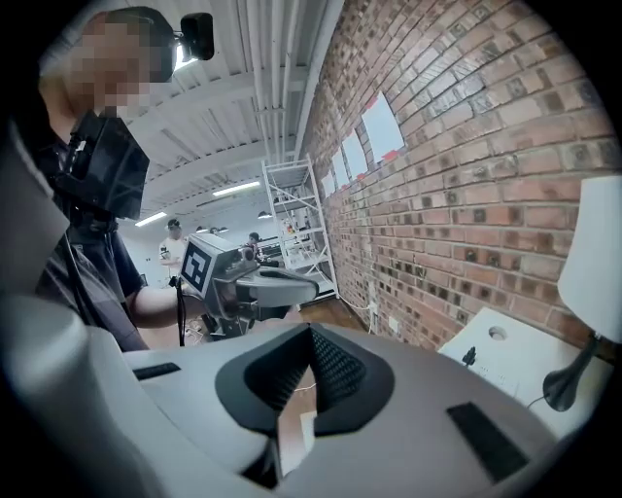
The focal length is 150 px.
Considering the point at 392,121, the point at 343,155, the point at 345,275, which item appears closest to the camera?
the point at 392,121

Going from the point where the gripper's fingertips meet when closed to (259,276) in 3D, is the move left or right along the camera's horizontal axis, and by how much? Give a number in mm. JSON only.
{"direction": "left", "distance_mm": 63}

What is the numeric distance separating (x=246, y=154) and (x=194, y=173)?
1.141 metres

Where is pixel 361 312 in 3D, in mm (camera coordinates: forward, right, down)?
(1324, 501, 646)

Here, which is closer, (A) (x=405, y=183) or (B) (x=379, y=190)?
(A) (x=405, y=183)

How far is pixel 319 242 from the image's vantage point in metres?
2.418

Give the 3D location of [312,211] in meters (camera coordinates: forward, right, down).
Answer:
(2.384, 0.044, -0.578)

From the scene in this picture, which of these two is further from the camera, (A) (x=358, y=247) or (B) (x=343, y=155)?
(A) (x=358, y=247)

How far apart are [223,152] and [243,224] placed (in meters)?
2.250

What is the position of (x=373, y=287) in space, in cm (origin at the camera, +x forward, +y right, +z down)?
(100.4, 46.6, 29.8)

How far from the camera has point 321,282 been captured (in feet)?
7.221

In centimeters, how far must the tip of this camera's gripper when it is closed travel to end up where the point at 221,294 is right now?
11.7

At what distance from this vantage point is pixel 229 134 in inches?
77.81

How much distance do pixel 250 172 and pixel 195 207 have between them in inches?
83.85

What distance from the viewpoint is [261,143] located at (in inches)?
97.52

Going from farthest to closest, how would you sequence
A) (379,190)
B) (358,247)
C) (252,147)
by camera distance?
(252,147), (358,247), (379,190)

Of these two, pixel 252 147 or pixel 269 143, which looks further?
pixel 252 147

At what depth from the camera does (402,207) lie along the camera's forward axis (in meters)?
0.592

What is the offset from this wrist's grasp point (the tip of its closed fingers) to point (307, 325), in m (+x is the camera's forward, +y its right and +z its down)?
(-0.002, 0.005, 0.007)

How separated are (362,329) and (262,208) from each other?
4.120m

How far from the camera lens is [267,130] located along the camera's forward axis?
176.2 cm

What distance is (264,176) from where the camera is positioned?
5.300 feet

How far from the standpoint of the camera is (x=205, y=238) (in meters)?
0.181

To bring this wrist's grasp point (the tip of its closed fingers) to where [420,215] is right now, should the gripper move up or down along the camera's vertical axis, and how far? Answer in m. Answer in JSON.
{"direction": "up", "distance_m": 0.179}

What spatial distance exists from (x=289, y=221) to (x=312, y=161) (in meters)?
0.822

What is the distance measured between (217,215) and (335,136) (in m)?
4.300

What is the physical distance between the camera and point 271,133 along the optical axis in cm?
186.5
